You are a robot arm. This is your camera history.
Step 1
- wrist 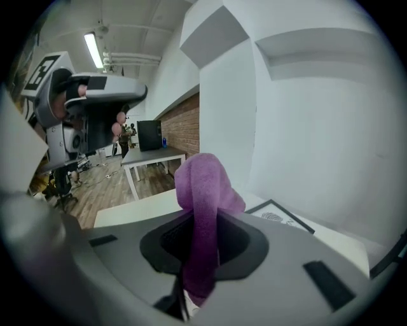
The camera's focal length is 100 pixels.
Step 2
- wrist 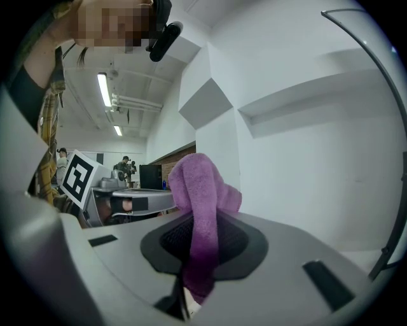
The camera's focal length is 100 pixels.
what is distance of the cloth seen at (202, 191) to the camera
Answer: Approximately 9.3 centimeters
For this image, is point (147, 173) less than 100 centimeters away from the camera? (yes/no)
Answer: No
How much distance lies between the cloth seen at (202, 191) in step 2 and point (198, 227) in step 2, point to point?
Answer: Approximately 3.8 centimeters
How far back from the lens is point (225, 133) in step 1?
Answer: Approximately 47.1 centimeters
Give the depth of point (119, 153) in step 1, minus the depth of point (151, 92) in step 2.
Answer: 208.2 centimeters
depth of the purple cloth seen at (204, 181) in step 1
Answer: Approximately 9.3 centimeters
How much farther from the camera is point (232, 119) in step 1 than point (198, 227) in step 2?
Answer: 33.0 centimeters
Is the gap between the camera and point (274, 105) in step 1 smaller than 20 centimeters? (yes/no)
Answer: No
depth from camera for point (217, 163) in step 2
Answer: Approximately 58.7 centimeters
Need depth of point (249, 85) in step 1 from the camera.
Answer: Approximately 30.6 centimeters
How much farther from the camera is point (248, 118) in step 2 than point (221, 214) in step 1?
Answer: 49.2 centimeters
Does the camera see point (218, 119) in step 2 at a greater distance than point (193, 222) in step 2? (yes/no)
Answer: Yes
